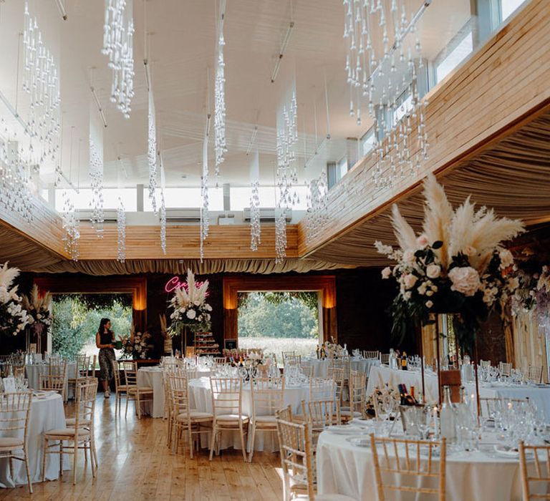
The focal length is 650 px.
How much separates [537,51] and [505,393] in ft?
15.2

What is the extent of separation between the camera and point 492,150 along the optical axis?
5844 millimetres

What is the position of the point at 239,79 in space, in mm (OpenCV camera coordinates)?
(-557, -2683, 10164)

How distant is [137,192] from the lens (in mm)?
17172

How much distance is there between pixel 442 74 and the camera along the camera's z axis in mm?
7066

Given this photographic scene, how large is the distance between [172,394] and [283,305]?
33.1 feet

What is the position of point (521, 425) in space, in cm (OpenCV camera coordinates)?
(169, 120, 444)

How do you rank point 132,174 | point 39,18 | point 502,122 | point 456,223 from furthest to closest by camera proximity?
point 132,174, point 39,18, point 502,122, point 456,223

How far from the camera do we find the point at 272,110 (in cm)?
1162

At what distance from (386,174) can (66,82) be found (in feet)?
16.9

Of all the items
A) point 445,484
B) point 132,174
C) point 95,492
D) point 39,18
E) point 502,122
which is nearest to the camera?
point 445,484

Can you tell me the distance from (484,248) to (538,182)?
266 centimetres

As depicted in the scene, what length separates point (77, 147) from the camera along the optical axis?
13195mm

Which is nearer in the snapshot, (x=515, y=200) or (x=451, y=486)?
(x=451, y=486)

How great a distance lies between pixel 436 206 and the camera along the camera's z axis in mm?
4586

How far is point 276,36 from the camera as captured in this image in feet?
27.9

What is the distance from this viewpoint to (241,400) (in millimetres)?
8211

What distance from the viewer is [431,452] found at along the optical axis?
389 centimetres

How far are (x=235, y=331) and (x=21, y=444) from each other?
38.4ft

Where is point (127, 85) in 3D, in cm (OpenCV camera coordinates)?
(-107, -119, 466)

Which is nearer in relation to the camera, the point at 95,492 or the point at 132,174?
the point at 95,492

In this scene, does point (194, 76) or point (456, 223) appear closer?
point (456, 223)

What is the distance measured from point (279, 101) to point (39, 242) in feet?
17.2
